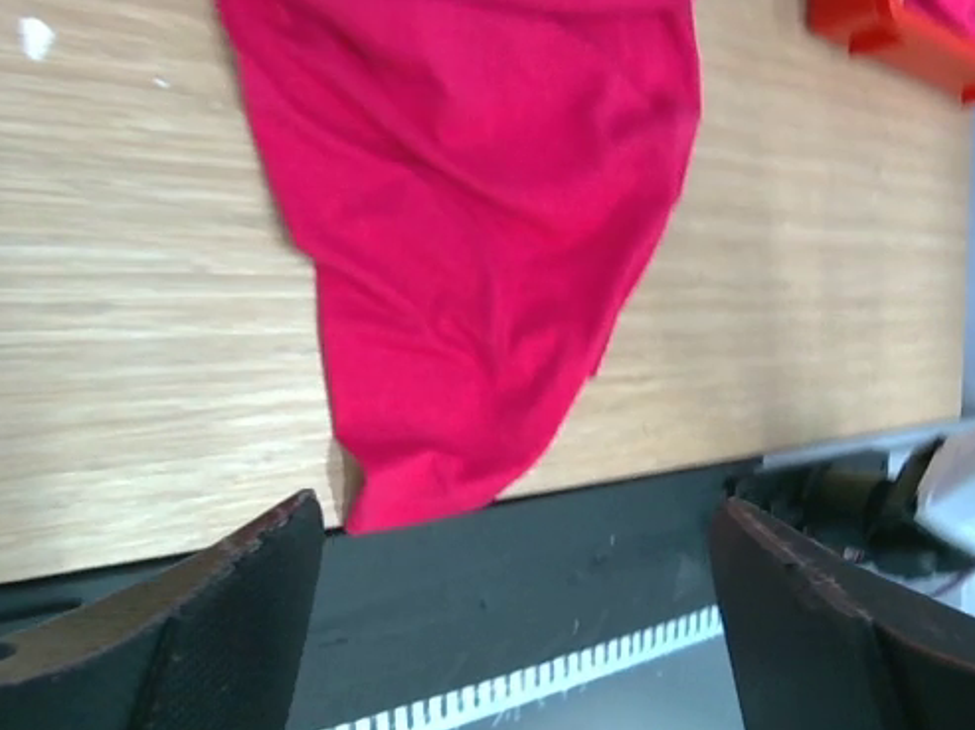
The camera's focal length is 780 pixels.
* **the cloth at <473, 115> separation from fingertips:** 32.7 centimeters
